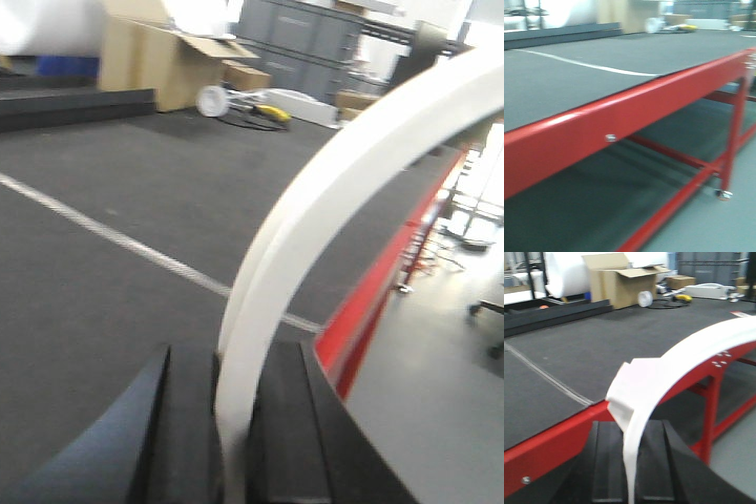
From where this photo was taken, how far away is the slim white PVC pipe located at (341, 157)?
approx. 0.094m

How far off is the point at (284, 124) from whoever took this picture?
approx. 1.923m

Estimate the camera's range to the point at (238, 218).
approx. 1.059m

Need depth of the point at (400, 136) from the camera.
approx. 0.089m

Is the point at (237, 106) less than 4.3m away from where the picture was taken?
yes

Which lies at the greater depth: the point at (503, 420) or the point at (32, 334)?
the point at (503, 420)

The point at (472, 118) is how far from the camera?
approx. 0.089m

